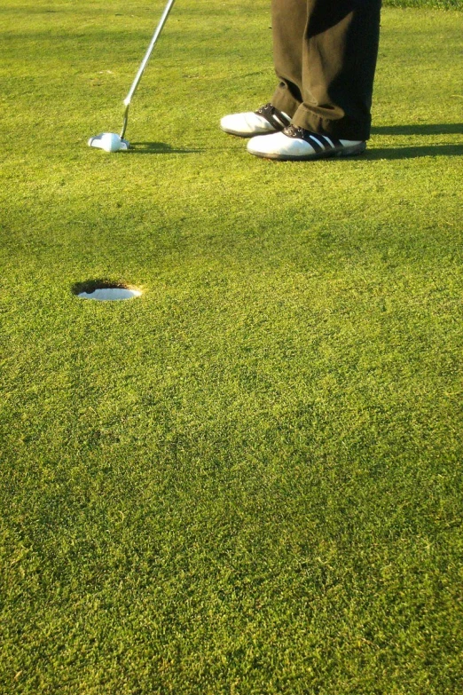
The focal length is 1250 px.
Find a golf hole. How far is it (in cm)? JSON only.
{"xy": [105, 290], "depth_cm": 215.3}
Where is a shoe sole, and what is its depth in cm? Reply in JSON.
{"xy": [316, 154], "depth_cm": 275.0}
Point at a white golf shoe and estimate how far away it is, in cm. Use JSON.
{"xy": [302, 146], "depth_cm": 272.6}
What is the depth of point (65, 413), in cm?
186.0
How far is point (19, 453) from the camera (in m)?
1.799
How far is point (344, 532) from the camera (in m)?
1.707
